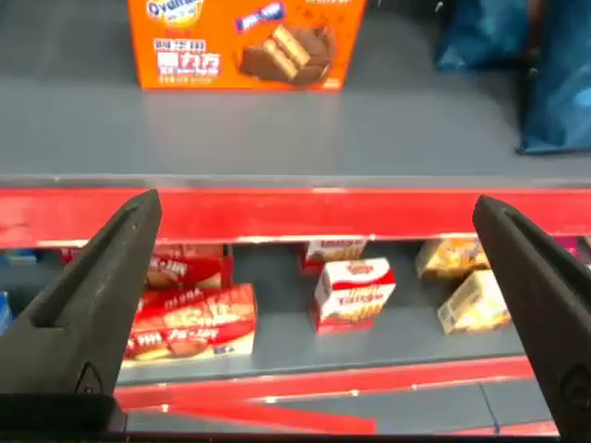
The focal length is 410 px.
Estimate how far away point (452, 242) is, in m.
0.631
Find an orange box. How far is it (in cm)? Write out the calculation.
Position in the image: (249, 39)
Edges: (133, 42), (354, 42)
Span in pixels = 354 - 133 = 221 px
Real span: about 16.2 cm
Distance = focal length * real span / span in pixels = 410 * 16.2 / 221 = 30.1 cm
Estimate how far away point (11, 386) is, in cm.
6.4
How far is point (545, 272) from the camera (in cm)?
9.0
